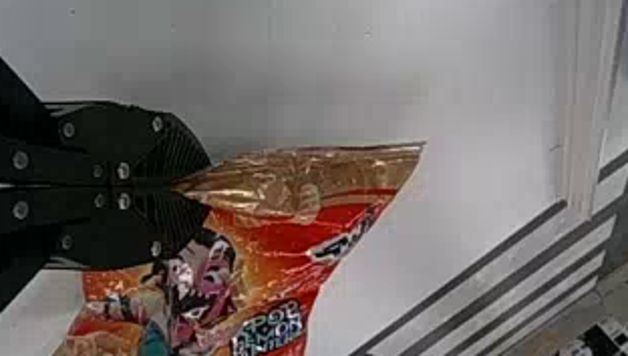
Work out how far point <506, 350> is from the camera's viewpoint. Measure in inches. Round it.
~219 in

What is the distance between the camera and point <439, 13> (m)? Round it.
~0.26 m

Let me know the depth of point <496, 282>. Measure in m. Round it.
~3.29 m

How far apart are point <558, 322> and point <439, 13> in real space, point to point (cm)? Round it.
~681 cm

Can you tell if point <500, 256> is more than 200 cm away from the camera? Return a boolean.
True

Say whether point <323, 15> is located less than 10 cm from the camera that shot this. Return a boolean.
False

